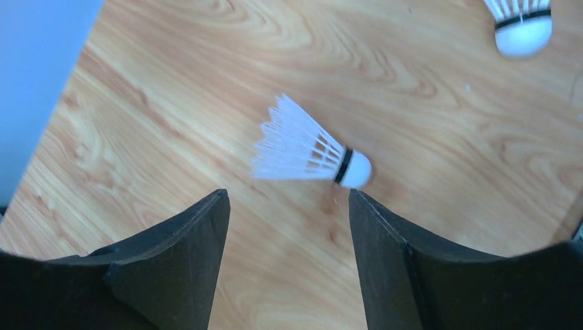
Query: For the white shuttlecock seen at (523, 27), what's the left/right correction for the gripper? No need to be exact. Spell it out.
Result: One hundred forty-one millimetres right
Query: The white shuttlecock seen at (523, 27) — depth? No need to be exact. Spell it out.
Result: One hundred sixty-eight millimetres
